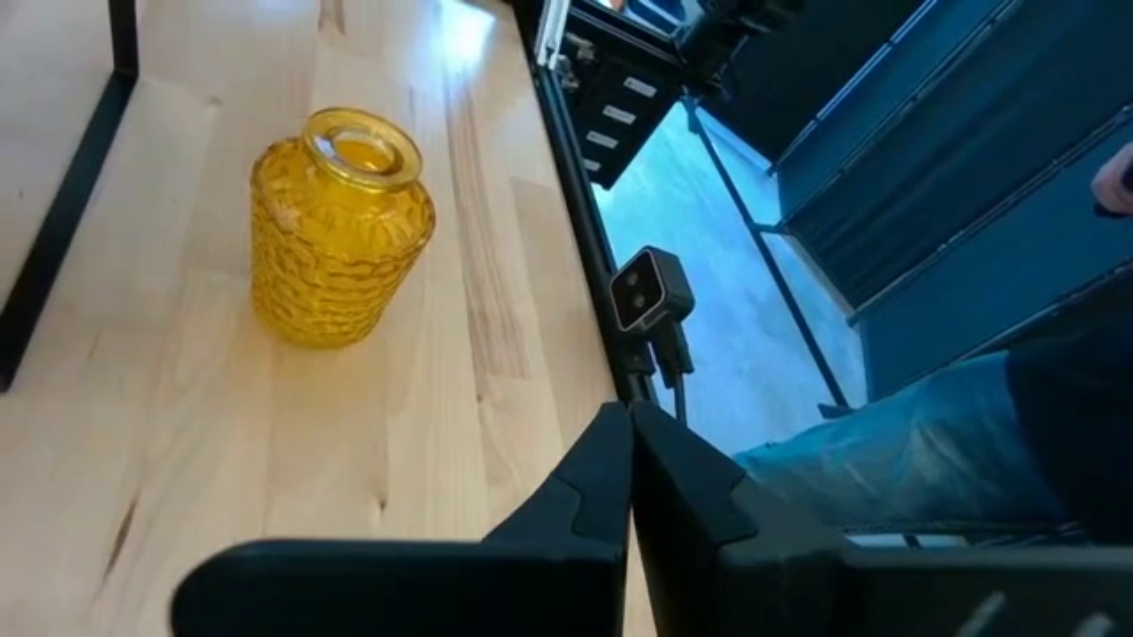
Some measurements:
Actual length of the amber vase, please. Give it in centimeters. Roughly 10.7 cm.
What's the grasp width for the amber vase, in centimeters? Roughly 7.3 cm.
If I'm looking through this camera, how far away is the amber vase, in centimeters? Roughly 22.4 cm.
